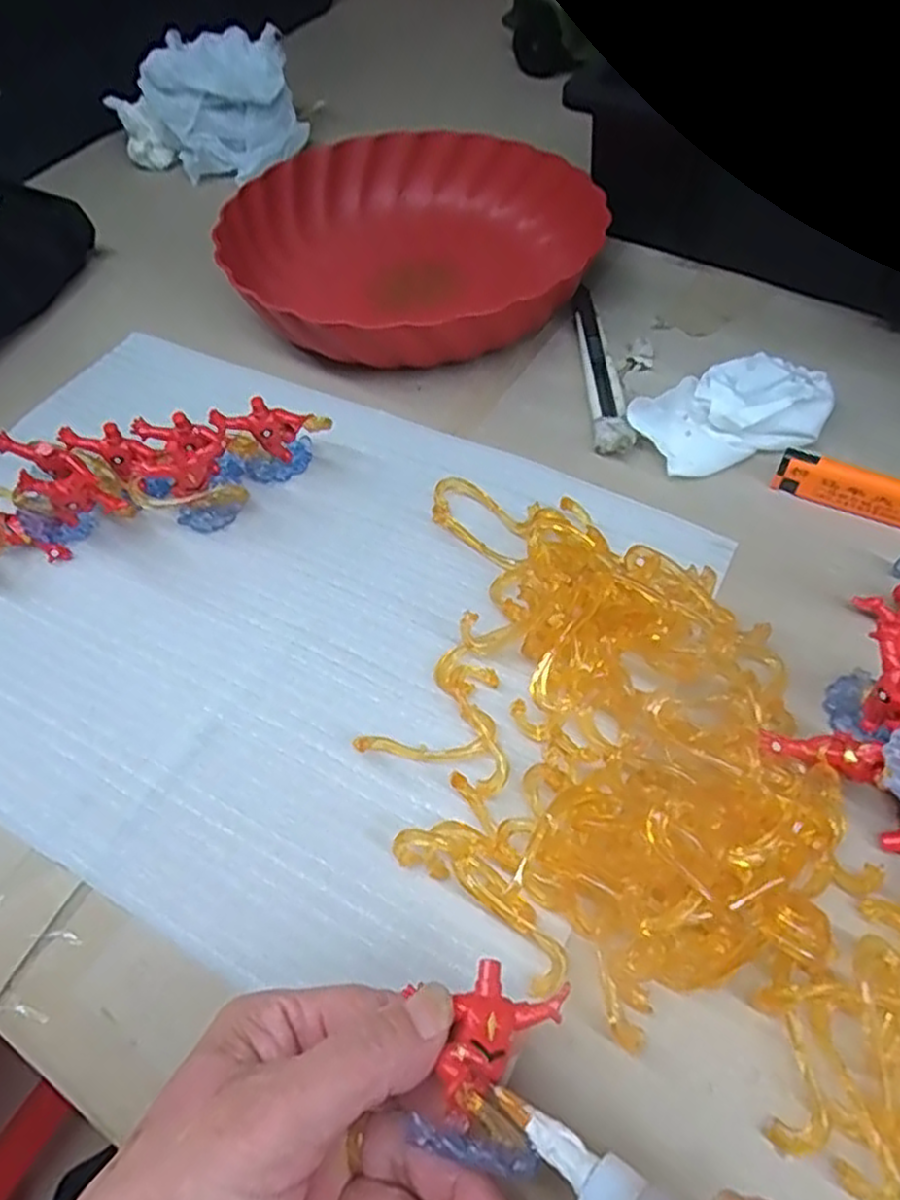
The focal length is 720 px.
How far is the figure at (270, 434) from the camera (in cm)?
39.0
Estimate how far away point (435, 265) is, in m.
0.46
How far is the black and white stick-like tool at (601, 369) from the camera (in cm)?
42.8
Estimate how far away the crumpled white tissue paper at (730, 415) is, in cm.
39.6
